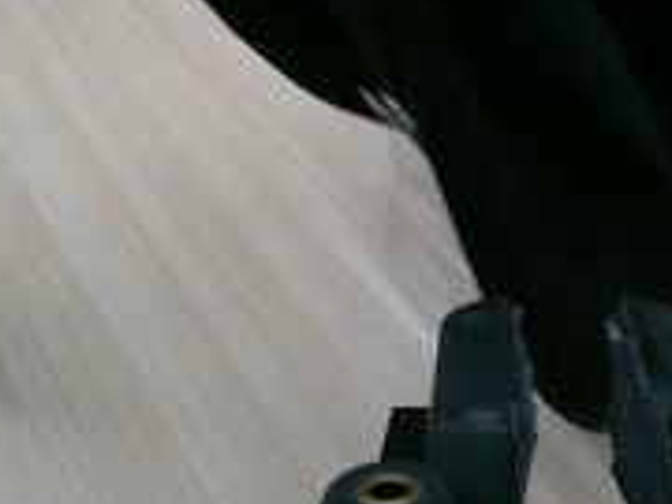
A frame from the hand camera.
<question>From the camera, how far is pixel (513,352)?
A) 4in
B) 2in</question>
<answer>A)</answer>
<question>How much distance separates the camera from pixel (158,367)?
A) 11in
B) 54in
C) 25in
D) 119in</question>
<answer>A)</answer>
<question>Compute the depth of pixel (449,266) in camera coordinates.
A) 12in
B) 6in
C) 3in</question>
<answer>A)</answer>
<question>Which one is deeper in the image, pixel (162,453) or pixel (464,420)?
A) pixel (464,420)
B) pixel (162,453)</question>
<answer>B)</answer>
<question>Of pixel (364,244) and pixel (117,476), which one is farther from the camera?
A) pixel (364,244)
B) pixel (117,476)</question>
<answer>A)</answer>
